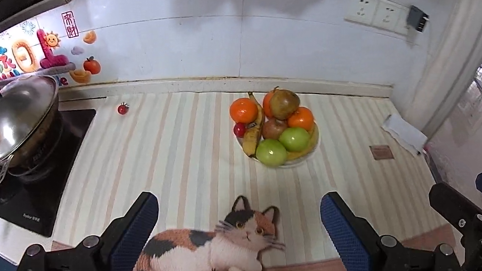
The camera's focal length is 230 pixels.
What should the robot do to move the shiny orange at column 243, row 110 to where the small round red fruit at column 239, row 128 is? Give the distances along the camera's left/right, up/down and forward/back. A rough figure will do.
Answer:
1 centimetre to the left; 4 centimetres down; 0 centimetres back
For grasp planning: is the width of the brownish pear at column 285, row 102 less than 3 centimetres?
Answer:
No
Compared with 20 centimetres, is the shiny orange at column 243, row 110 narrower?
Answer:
Yes
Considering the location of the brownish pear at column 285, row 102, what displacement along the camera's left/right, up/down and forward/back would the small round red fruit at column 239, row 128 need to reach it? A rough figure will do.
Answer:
9 centimetres to the right; 5 centimetres up; 5 centimetres back
